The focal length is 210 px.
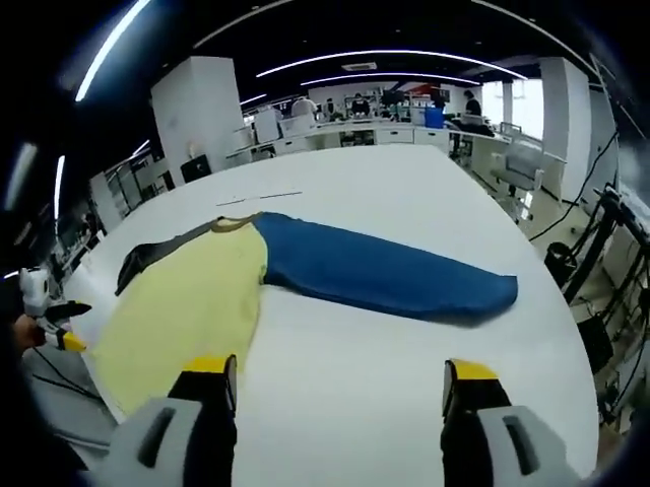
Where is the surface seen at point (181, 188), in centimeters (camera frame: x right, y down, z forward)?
(-95.0, -44.6, 101.5)

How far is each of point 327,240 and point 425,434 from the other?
26.1cm

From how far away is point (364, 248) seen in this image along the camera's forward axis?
28.1 centimetres

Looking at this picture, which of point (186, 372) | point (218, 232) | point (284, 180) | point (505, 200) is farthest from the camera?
point (505, 200)

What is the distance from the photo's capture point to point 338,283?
0.236 meters

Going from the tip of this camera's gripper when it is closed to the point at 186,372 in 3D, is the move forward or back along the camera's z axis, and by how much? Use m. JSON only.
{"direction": "back", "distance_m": 0.055}

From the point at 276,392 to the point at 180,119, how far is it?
3466 mm

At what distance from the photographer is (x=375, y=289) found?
0.731ft

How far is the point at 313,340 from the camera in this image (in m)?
0.186

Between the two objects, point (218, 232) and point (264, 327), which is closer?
point (264, 327)

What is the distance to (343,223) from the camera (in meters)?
0.350

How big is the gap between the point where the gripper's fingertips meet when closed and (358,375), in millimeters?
47

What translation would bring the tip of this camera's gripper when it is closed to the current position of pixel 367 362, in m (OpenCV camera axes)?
(0.015, 0.030, 0.036)

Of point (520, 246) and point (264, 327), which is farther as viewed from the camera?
point (520, 246)

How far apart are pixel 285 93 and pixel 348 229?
5.896 meters

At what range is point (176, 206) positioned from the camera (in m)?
0.697

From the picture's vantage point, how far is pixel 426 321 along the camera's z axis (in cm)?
18.7

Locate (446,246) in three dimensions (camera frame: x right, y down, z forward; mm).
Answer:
(154, -20, 271)

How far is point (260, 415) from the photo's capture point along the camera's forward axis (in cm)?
13.6

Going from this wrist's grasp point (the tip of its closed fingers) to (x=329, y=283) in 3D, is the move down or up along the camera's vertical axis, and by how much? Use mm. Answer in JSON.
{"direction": "up", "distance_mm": 30}

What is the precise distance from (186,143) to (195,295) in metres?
3.147

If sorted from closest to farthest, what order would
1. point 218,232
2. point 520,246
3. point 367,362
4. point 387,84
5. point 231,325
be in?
1. point 367,362
2. point 231,325
3. point 520,246
4. point 218,232
5. point 387,84

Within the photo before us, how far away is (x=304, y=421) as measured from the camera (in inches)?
5.20

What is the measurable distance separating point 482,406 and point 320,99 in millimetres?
6009

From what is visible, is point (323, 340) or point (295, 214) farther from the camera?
point (295, 214)

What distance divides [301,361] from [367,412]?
0.234ft

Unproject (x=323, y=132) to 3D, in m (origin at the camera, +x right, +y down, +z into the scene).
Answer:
(-0.139, -1.447, 2.110)
